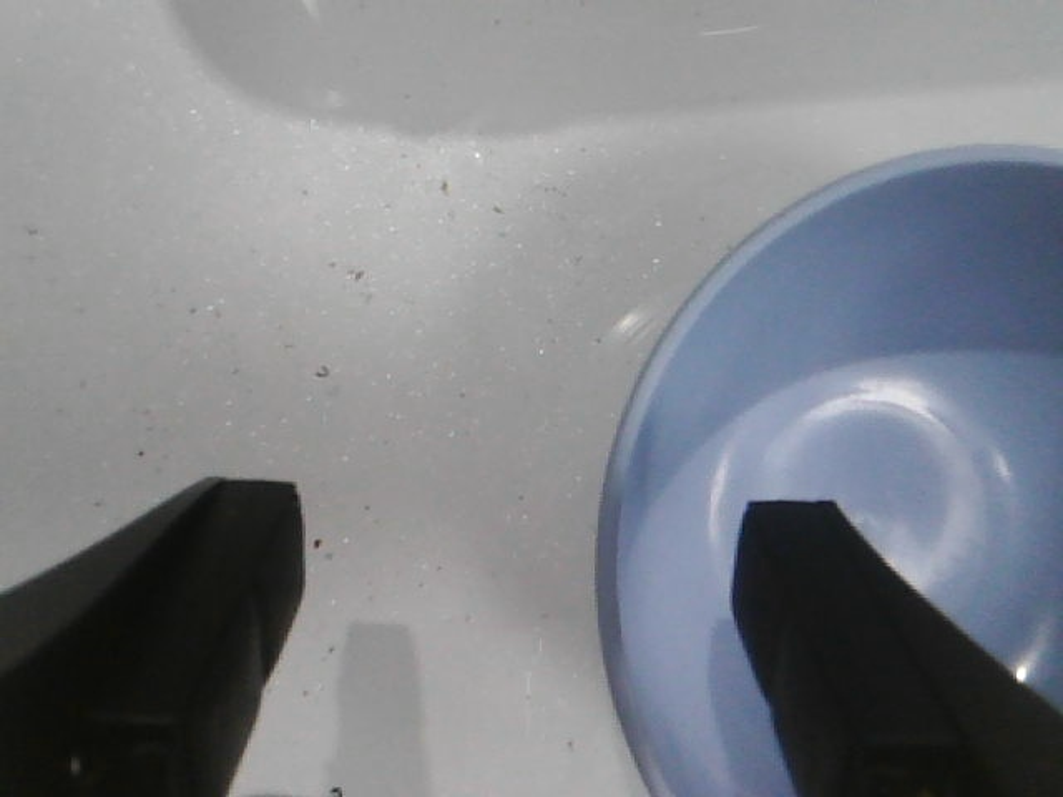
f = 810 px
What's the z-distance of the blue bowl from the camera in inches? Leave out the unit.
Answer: 7.1
